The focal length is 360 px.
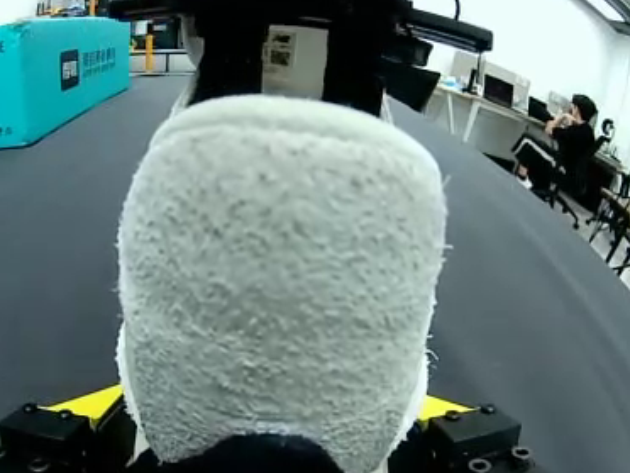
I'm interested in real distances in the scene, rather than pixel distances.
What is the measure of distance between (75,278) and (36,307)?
0.096ft

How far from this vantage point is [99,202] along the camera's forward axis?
23.1 centimetres

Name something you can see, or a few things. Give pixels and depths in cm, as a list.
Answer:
- shoe (283, 282): 4.9 cm

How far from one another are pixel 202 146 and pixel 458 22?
4.26 inches

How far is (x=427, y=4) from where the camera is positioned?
275.6 centimetres

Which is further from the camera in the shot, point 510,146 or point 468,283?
point 510,146

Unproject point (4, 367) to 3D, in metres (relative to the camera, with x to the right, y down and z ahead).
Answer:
(-0.133, 0.057, 0.104)

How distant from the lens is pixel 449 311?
19.9cm

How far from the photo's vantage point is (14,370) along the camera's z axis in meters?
0.105

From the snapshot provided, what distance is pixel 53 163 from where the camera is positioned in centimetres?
28.0

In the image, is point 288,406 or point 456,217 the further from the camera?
point 456,217

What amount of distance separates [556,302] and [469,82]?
3.283 meters

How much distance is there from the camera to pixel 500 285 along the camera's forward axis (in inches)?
9.21

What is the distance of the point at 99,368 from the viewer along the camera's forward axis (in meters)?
0.122

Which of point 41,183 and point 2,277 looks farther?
point 41,183

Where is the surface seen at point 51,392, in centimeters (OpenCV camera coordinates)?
(-10.4, 6.3, 10.5)

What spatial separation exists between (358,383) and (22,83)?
1.445 feet

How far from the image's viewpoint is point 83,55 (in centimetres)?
40.5
